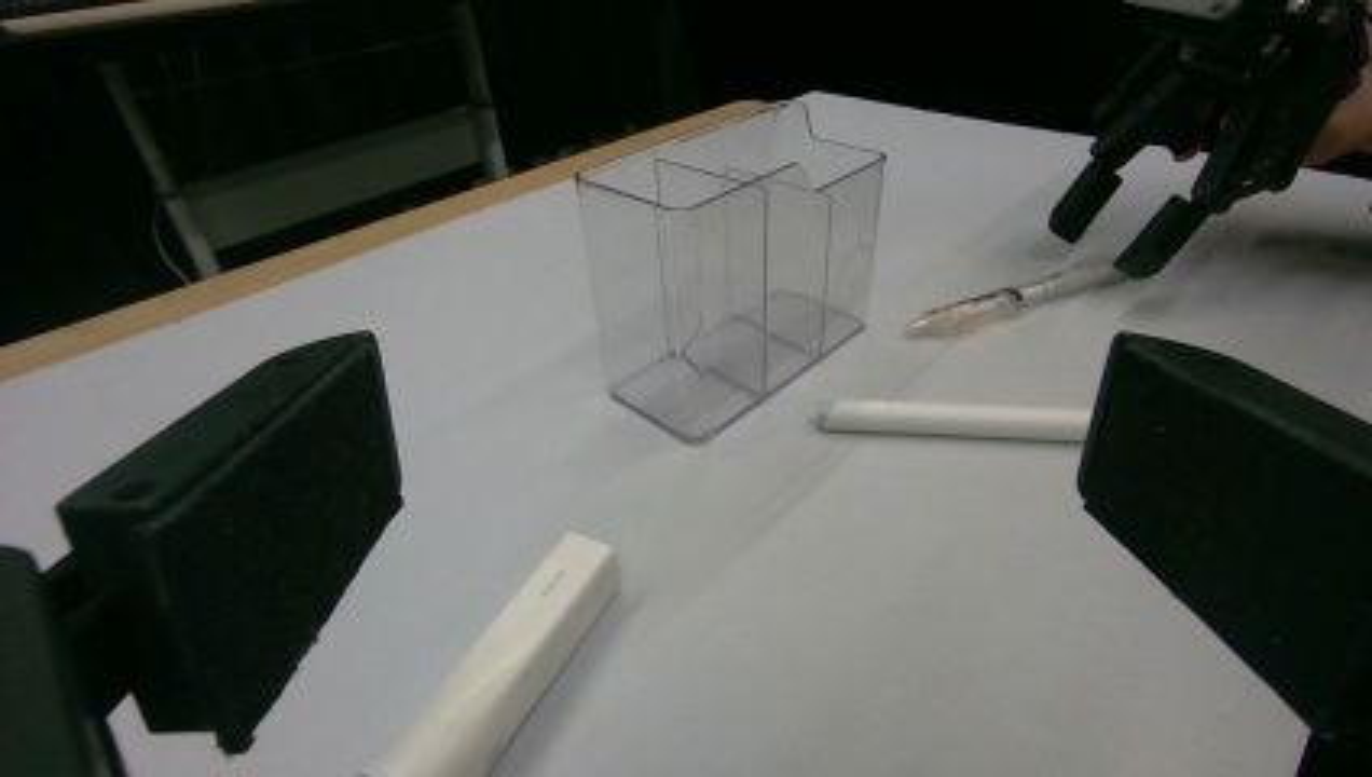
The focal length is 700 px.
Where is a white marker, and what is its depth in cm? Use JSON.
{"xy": [454, 739], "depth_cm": 17.2}
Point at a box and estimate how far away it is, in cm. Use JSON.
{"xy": [729, 215], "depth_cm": 24.1}
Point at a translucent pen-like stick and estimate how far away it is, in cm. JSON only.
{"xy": [965, 315], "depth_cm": 34.6}
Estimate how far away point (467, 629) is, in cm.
22.3
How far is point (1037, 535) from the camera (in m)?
0.241
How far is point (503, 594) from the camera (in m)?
0.233
